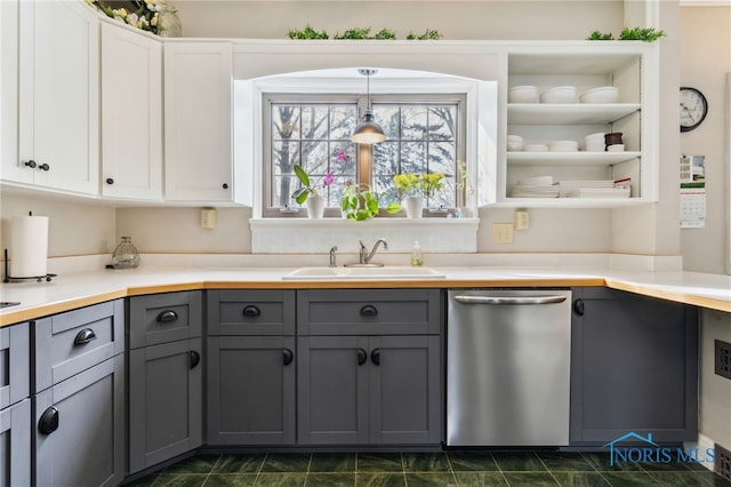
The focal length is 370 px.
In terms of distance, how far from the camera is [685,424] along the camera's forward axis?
6.09 ft

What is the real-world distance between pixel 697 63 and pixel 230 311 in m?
3.22

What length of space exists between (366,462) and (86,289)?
4.83 feet

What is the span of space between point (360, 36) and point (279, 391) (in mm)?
2004

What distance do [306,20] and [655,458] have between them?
10.5ft

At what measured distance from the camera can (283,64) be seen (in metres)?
2.16

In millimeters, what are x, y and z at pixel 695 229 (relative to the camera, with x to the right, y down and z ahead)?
(2101, -91, 2389)

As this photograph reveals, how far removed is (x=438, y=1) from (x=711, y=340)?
247 cm

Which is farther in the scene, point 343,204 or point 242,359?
point 343,204

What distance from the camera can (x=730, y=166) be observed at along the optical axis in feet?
7.75

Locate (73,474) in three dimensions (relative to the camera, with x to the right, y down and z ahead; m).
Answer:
(-1.02, 0.81, 1.31)

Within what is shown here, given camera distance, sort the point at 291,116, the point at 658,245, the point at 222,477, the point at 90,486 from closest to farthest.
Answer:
the point at 90,486 < the point at 222,477 < the point at 658,245 < the point at 291,116

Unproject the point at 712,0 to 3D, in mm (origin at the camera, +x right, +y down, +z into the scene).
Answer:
(2185, -1530, 2361)

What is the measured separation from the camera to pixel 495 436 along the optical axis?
183 cm

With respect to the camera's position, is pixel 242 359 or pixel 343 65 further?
pixel 343 65

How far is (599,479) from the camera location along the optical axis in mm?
1736

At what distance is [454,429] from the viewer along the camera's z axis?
6.01 ft

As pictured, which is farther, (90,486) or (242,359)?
(242,359)

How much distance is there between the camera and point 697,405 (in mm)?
1861

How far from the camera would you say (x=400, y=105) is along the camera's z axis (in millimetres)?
2574

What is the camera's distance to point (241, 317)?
5.90ft

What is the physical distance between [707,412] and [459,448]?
1.22m

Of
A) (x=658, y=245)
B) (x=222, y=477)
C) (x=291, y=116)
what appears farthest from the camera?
(x=291, y=116)
